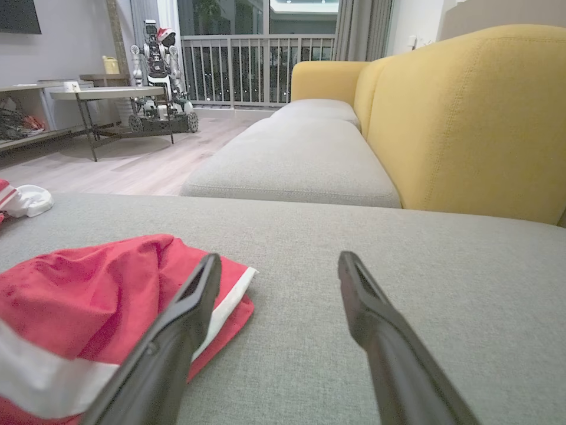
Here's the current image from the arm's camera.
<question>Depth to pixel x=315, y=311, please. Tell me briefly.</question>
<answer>About 27.0 centimeters from the camera.</answer>
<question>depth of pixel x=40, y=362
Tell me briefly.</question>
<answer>Somewhere near 15.7 centimeters.</answer>
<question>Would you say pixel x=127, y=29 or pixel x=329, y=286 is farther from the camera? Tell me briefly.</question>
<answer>pixel x=127, y=29</answer>
